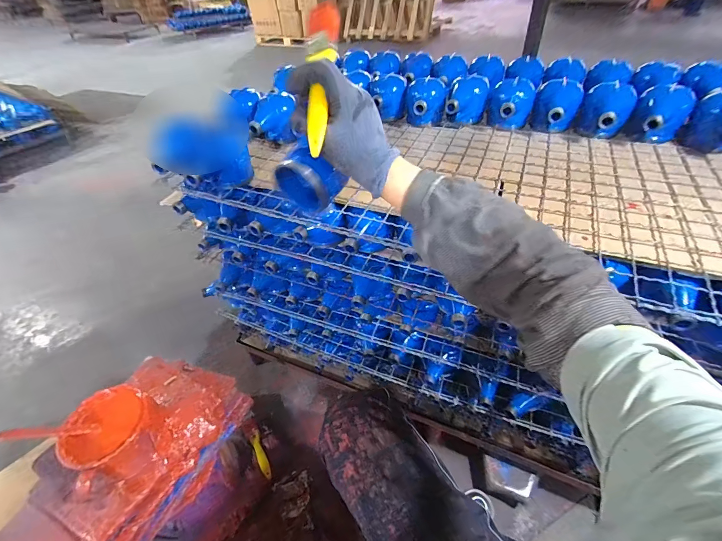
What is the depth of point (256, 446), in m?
0.821
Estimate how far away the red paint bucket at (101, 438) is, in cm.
59.7
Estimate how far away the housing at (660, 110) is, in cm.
51.4
